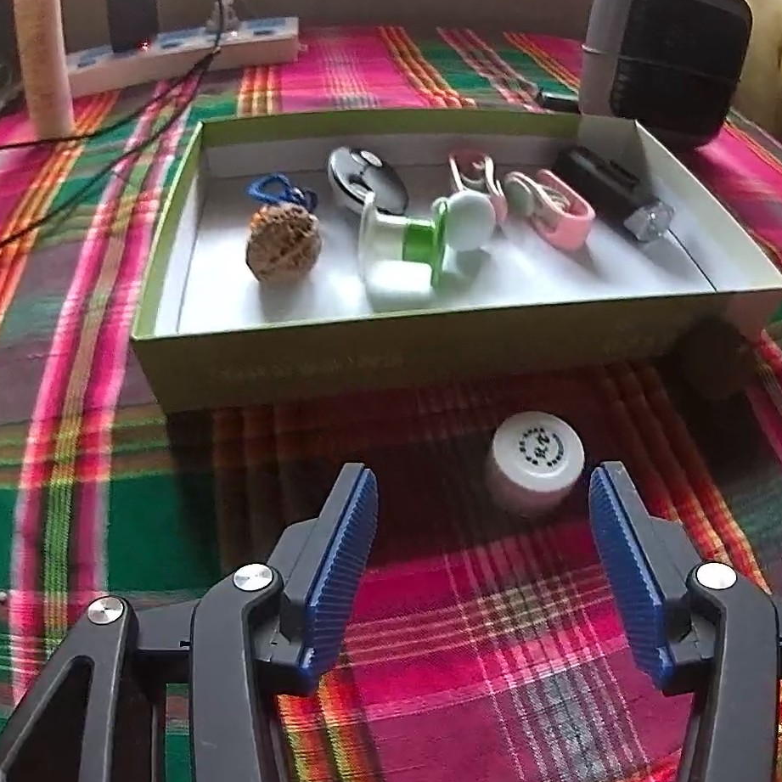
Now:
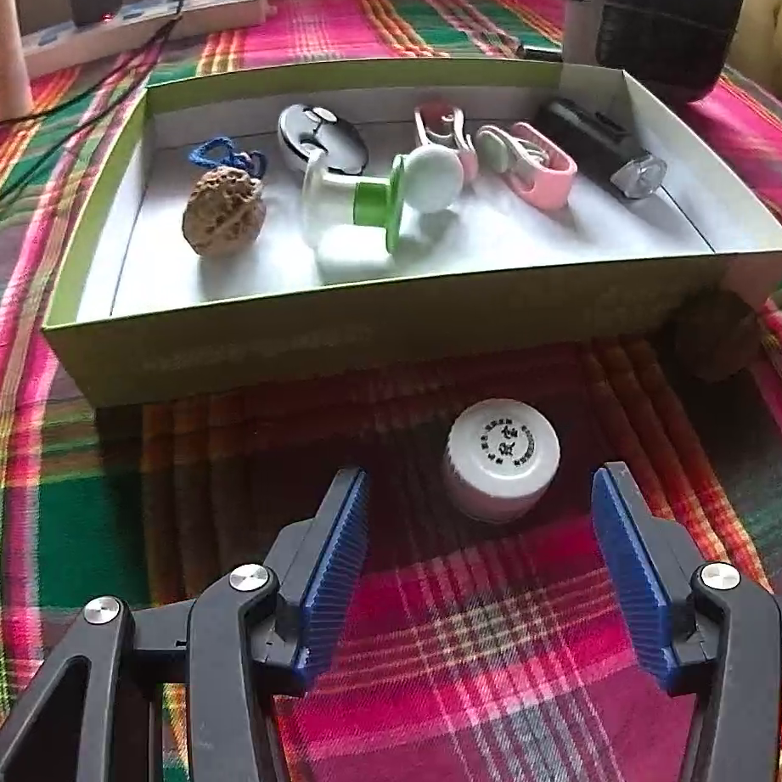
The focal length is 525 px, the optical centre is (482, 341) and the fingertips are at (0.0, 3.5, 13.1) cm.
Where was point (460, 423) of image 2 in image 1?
[501, 431]
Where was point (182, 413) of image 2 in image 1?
[251, 420]
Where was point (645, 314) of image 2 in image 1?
[655, 344]
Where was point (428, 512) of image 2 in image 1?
[472, 506]
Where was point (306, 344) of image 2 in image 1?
[362, 363]
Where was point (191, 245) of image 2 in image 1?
[253, 272]
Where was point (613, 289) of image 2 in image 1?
[627, 322]
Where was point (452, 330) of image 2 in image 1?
[491, 354]
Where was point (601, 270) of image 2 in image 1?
[616, 306]
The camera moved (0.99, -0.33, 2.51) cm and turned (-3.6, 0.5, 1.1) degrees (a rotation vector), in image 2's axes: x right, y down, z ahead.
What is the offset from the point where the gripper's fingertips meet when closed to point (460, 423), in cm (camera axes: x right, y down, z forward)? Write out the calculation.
Same point in image 1: (501, 431)
Lens distortion: small
Corrected for the turn = (501, 431) rotated by (3.6, -0.5, -1.1) degrees = (498, 397)
Disparity in x = 498 − 460 = 38 px
Pixels from centre = 498 − 482 = 16 px
Depth = (focal length × move right − pixels from centre × move ahead) / disparity = (525 × 0.99 − 16 × 2.51) / 38 = (519.75 − 40.16) / 38 = 479.59 / 38 = 12.6 cm
Right of the camera = (x − centre x) × depth / focal length = (460 − 482) × 12.6 / 525 = -0.5 cm
Down from the camera = (y − centre y) × depth / focal length = (423 − 341) × 12.6 / 525 = 2.0 cm
Offset = (right, down, depth) − fingertips = (-0.5, 2.0, 12.6) − (0.0, 3.5, 13.1) = (-0.5, -1.5, -0.5) cm
Between the fingers? maybe
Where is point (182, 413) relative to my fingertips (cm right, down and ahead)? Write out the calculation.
Same point in image 1: (251, 420)
Lens distortion: too large to triangulate
Depth ≈ 12.9 cm
Right of the camera ≈ -8.4 cm
Down from the camera ≈ 2.0 cm
Offset = (right, down, depth) − fingertips = (-8.4, 2.0, 12.9) − (0.0, 3.5, 13.1) = (-8.4, -1.5, -0.2) cm
Between the fingers? no
